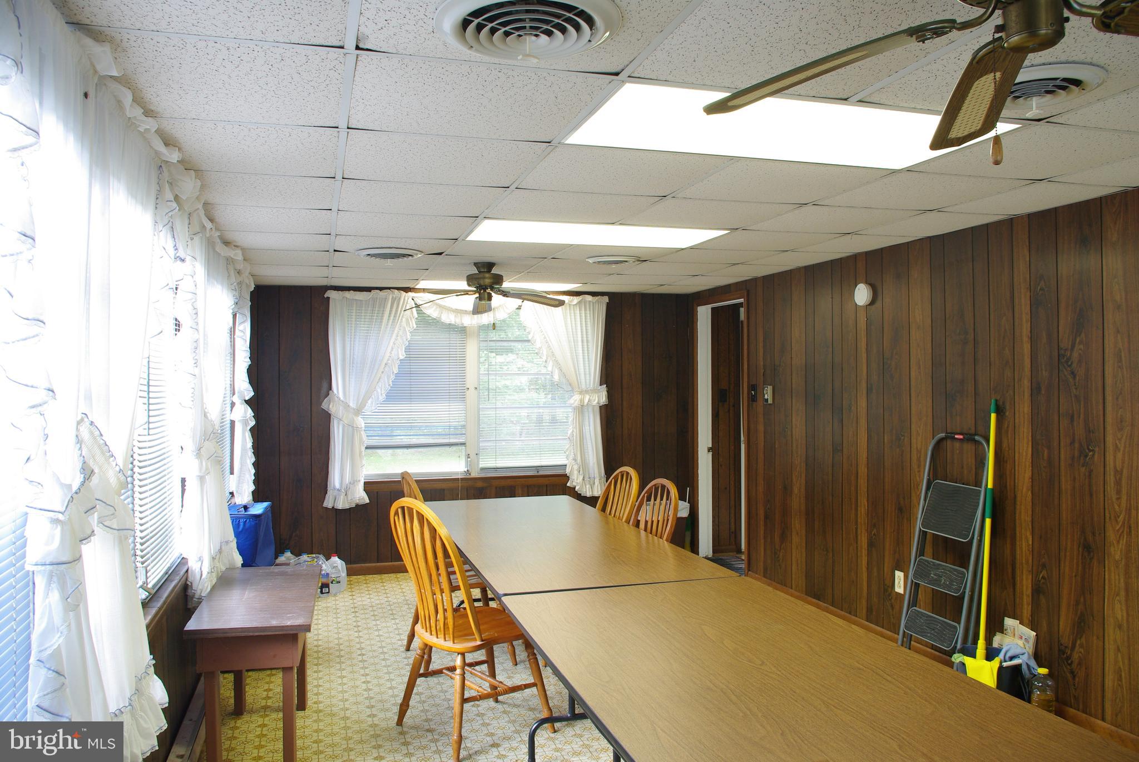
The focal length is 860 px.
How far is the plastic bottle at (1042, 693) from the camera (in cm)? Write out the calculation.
Opposite edges: (1042, 667), (1042, 710)
True size ~ 17.4 cm
Size in pixels = 710 - 667 = 43 px
Depth = focal length * true size / size in pixels = 860 * 17.4 / 43 = 348.0 cm
